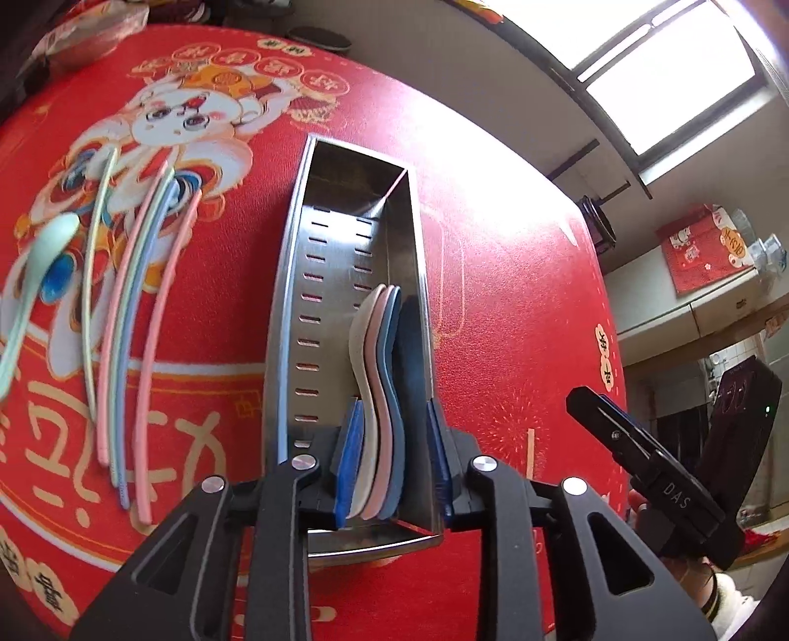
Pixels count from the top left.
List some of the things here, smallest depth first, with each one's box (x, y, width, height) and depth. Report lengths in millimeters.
beige plastic spoon: [348, 284, 38, 234]; 157 mm
metal cutlery tray: [263, 135, 179, 431]; 238 mm

